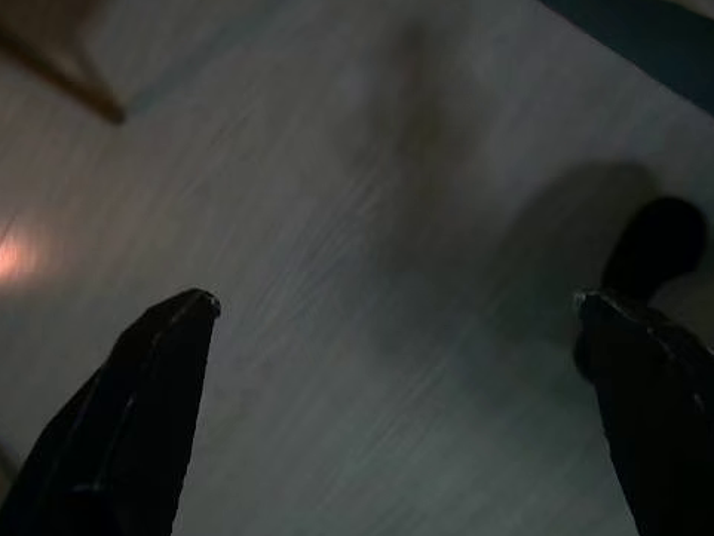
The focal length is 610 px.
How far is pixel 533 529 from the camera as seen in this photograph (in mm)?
612

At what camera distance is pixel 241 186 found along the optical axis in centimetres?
65.2

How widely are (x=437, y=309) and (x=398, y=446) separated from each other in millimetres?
151

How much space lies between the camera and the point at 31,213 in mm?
731

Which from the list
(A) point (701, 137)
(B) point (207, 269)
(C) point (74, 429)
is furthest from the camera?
(B) point (207, 269)

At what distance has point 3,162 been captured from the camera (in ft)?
2.421

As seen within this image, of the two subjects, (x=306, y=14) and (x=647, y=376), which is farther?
(x=306, y=14)

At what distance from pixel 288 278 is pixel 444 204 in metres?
0.184

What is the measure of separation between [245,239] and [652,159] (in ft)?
1.348

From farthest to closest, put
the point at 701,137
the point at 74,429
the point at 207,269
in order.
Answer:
the point at 207,269 > the point at 701,137 > the point at 74,429

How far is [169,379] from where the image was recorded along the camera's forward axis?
88mm

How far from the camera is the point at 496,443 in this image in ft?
2.015

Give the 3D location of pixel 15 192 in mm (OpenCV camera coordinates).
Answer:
(-418, -93, 737)

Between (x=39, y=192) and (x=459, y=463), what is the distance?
0.576 m

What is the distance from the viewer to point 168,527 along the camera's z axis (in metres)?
0.088

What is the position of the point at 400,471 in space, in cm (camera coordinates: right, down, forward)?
(4.5, 21.2, 64.3)

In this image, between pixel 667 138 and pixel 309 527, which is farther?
pixel 309 527

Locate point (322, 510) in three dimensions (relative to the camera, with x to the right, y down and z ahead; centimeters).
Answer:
(-3.7, 26.3, 66.9)

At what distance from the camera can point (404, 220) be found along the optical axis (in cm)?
61.5

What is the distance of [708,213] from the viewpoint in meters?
0.542

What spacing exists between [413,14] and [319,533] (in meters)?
0.556

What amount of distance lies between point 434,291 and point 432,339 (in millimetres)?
49

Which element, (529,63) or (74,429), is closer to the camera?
(74,429)
